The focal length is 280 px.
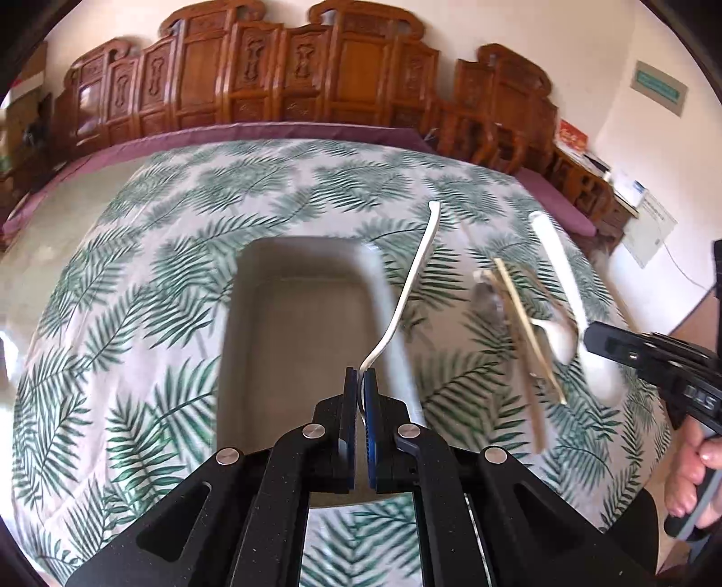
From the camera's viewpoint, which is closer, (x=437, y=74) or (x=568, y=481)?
(x=568, y=481)

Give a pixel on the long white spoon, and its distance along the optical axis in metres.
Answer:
(557, 262), 0.155 metres

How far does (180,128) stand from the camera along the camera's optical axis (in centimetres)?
86.3

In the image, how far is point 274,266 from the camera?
25.1 centimetres

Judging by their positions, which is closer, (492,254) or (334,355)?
(334,355)

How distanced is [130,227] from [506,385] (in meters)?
0.520

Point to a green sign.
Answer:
[660, 87]

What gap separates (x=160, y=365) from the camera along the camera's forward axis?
0.633ft

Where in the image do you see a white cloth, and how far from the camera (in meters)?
(149,280), 0.242 meters

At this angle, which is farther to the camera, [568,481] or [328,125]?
[328,125]

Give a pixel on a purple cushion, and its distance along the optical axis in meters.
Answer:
(289, 132), 0.855 meters

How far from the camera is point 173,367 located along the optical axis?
19.5cm

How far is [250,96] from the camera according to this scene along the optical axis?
862 mm

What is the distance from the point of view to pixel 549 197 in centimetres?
93.6

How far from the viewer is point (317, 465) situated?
0.069 meters

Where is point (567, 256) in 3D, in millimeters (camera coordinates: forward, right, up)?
(442, 419, 103)

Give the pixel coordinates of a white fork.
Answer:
(410, 279)

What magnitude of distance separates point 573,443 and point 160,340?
0.430 meters

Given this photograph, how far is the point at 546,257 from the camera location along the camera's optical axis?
1.357ft

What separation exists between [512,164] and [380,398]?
3.052 feet

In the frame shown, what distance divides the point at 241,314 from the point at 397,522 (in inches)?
7.85

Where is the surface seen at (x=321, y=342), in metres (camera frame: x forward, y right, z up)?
(0.237, -0.034, -0.030)

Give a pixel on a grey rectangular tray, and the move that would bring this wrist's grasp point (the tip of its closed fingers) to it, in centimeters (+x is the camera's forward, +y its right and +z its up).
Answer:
(293, 330), offset (10.8, -5.8, 1.5)
